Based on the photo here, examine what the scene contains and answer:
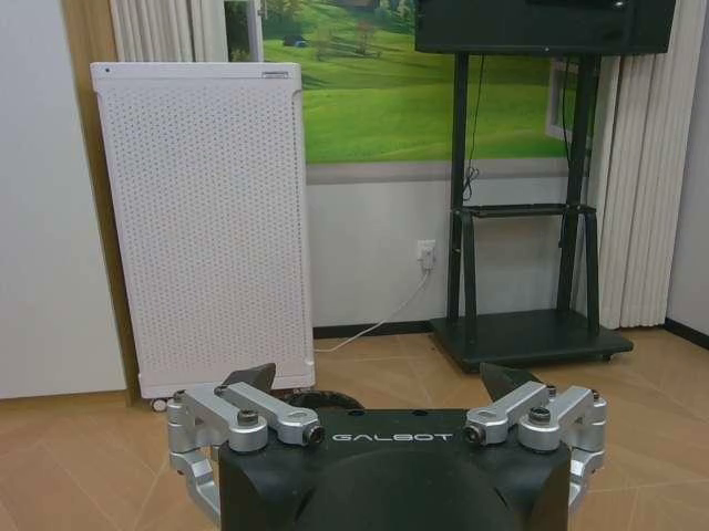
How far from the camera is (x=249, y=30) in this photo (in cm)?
161.8

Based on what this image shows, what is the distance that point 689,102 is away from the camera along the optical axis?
1.728 m

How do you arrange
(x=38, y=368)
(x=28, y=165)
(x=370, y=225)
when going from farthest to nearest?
1. (x=370, y=225)
2. (x=38, y=368)
3. (x=28, y=165)

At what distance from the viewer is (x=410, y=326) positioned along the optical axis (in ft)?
6.565

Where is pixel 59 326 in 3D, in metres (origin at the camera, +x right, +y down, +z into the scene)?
(-0.917, 0.165, 1.331)

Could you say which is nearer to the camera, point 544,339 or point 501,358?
point 501,358

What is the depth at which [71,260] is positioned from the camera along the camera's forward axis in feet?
4.199

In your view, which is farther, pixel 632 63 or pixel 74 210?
pixel 632 63

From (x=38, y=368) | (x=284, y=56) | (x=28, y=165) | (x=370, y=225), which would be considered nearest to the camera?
(x=28, y=165)

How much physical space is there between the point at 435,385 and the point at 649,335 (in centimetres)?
107.8

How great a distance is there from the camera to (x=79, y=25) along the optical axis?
121.2cm

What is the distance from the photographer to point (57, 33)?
1.132 meters

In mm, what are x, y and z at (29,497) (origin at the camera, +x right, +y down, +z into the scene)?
(-805, 551, 1063)

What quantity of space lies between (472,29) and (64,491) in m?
1.816

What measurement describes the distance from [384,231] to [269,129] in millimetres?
780

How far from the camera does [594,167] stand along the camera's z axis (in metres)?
1.828

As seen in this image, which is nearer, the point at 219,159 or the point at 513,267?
the point at 219,159

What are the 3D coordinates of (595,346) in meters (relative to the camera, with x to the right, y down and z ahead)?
(0.905, 0.280, 1.645)

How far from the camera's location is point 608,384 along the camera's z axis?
5.055 feet

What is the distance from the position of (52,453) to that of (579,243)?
206.5 cm

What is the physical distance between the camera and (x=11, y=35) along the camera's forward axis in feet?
3.679

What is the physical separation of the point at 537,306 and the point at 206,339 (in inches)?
58.73

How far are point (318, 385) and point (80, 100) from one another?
1149 millimetres
